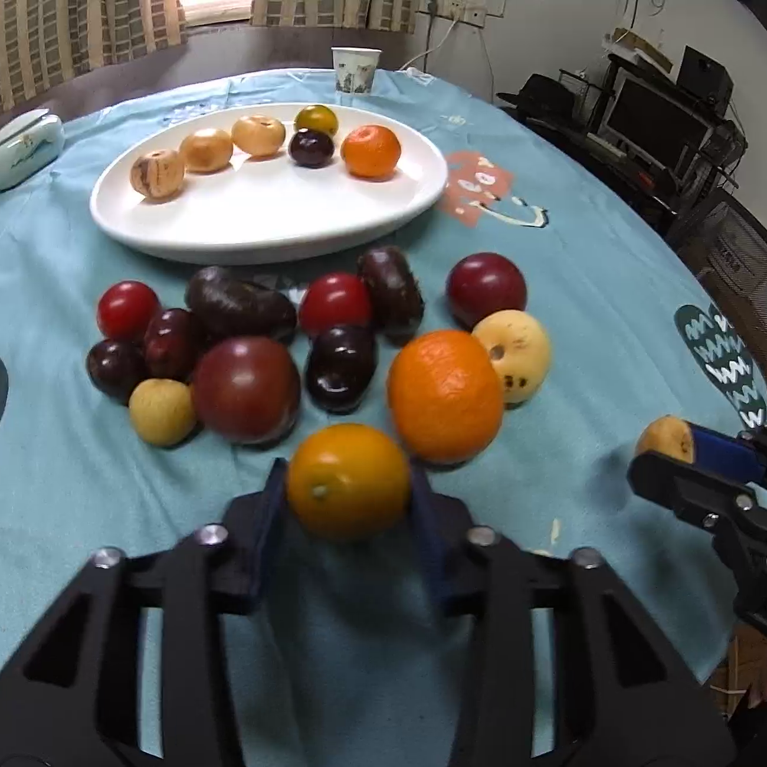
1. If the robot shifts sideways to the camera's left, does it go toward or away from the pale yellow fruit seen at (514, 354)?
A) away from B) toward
A)
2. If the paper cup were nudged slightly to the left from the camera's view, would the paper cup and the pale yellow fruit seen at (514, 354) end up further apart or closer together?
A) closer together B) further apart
B)
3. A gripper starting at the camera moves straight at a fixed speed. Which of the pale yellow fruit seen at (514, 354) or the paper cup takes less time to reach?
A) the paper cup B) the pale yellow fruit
B)
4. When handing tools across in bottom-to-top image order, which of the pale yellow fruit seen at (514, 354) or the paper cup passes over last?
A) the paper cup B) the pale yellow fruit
A)
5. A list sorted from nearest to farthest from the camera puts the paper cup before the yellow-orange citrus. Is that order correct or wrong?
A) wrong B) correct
A)
